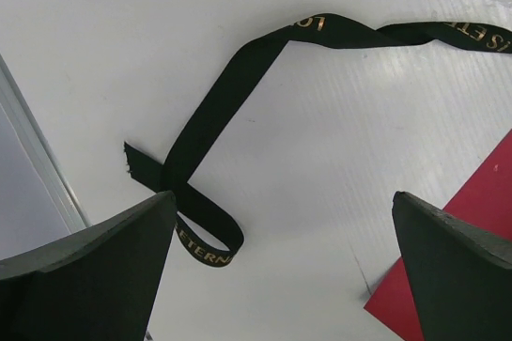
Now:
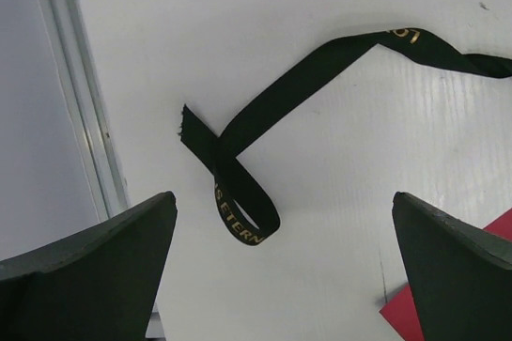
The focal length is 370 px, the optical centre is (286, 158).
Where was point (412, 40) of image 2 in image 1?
[319, 27]
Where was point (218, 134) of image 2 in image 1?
[162, 163]
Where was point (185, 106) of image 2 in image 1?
[125, 143]
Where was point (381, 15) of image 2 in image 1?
[287, 8]
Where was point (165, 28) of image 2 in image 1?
[90, 72]
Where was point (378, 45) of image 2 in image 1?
[290, 41]
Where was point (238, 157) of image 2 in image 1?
[189, 181]
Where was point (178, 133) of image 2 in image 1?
[128, 171]
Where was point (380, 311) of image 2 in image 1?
[365, 306]
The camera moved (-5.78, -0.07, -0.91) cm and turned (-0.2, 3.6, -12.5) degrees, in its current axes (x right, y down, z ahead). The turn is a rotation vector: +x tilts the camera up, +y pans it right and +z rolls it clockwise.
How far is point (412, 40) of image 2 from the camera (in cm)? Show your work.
In image 1: (319, 27)
Lens distortion: small
With the camera's turn undone = (319, 27) rotated by (0.2, -3.6, 12.5) degrees = (323, 34)
Shift in x = 323 - 412 = -89 px
Pixels from centre = 323 - 286 = 37 px
Depth = (focal length × move right - pixels from centre × move ahead) / shift = (370 × (-5.78) - 37 × (-0.91)) / (-89) = (-2138.6 - (-33.67)) / (-89) = -2104.93 / (-89) = 23.7 cm
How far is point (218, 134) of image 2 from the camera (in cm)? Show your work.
In image 1: (162, 163)
Lens distortion: small
With the camera's turn undone = (162, 163) rotated by (0.2, -3.6, 12.5) degrees = (138, 132)
Shift in x = 138 - 218 = -80 px
Pixels from centre = 138 - 286 = -148 px
Depth = (focal length × move right - pixels from centre × move ahead) / shift = (370 × (-5.78) - (-148) × (-0.91)) / (-80) = (-2138.6 - 134.68) / (-80) = -2273.28 / (-80) = 28.4 cm
